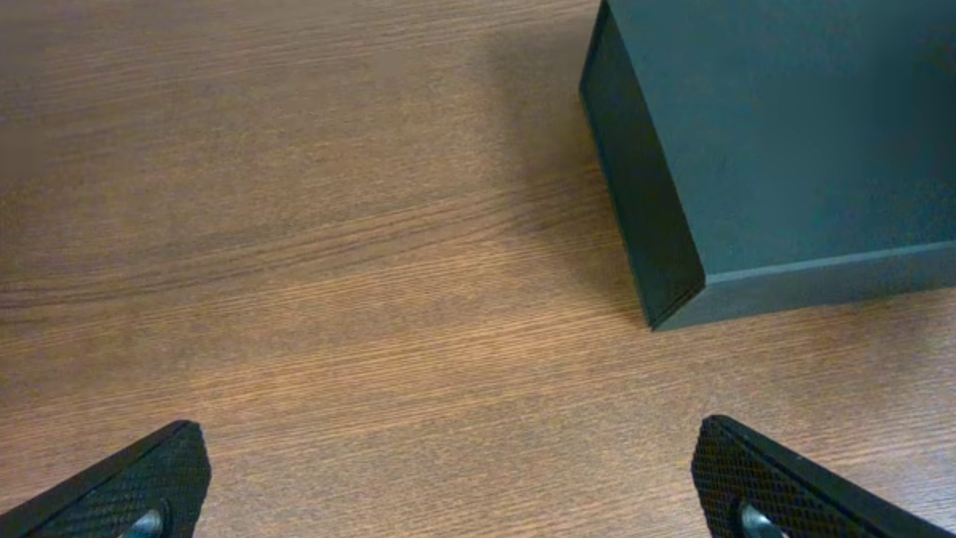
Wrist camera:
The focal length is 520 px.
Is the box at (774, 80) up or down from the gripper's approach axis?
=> Up.
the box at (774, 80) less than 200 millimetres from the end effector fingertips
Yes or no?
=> No.
